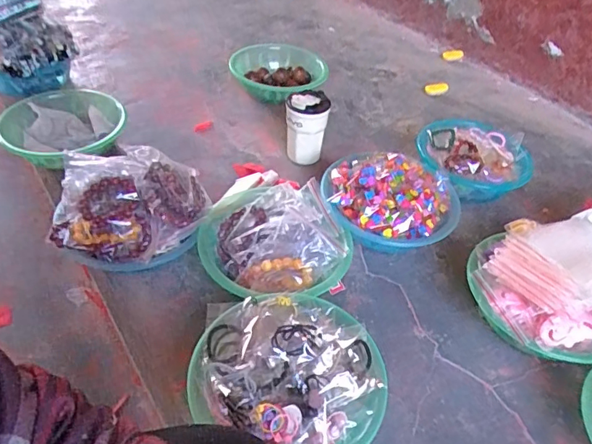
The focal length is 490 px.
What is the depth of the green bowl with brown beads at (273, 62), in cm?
121.8
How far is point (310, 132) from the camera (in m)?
0.95
